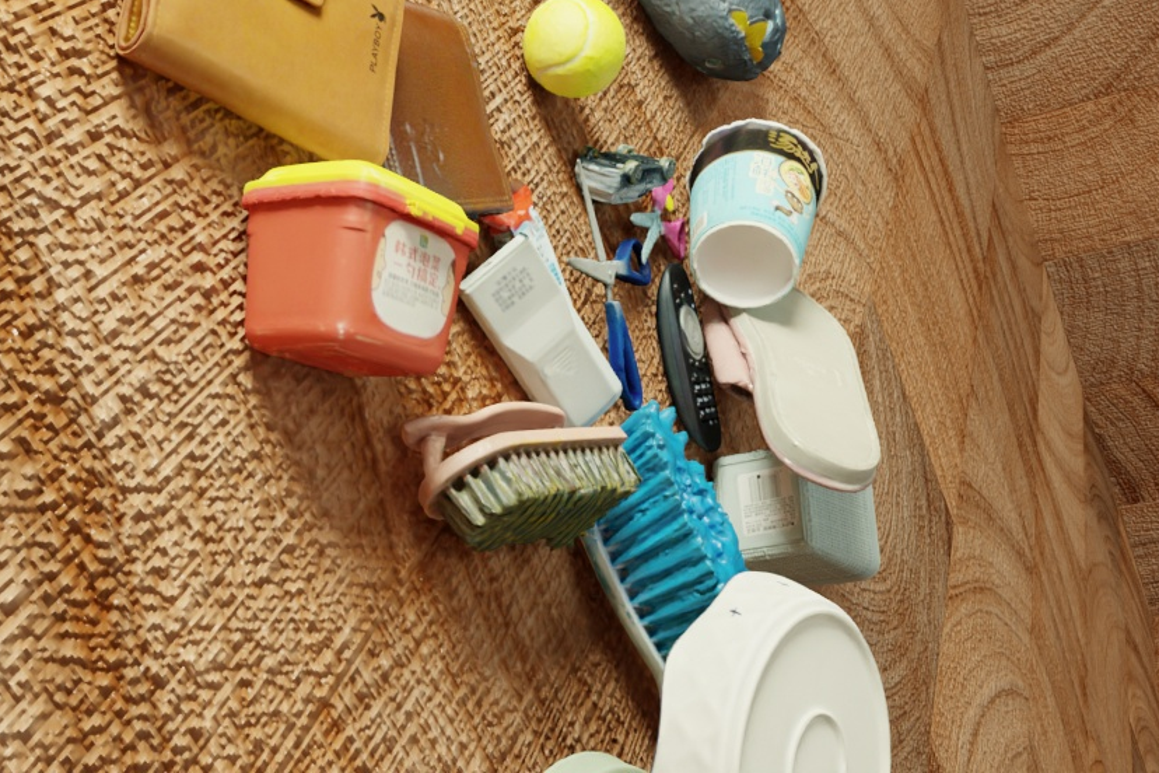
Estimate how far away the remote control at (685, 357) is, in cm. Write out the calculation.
Opposite edges: (667, 266), (706, 452)
True size across the line of sight ≈ 13.5 cm
Size in pixels = √((706 - 667)² + (452 - 266)²) = 190 px
Focal length ≈ 1280 px
Distance from the camera = focal length × true size / size in pixels = 1280 × 13.5 / 190 = 90.9 cm
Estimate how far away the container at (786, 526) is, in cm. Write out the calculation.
Opposite edges: (717, 497), (879, 545)
True size across the line of sight ≈ 12.5 cm
Size in pixels = √((879 - 717)² + (545 - 497)²) = 169 px
Distance from the camera = focal length × true size / size in pixels = 1280 × 12.5 / 169 = 94.7 cm
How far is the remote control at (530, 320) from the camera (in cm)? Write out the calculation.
Opposite edges: (488, 258), (600, 418)
True size across the line of sight ≈ 10.9 cm
Size in pixels = √((600 - 488)² + (418 - 258)²) = 195 px
Distance from the camera = focal length × true size / size in pixels = 1280 × 10.9 / 195 = 71.5 cm
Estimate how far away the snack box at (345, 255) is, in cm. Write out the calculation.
Opposite edges: (247, 243), (478, 243)
True size across the line of sight ≈ 10.0 cm
Size in pixels = 478 - 247 = 231 px
Distance from the camera = focal length × true size / size in pixels = 1280 × 10.0 / 231 = 55.4 cm
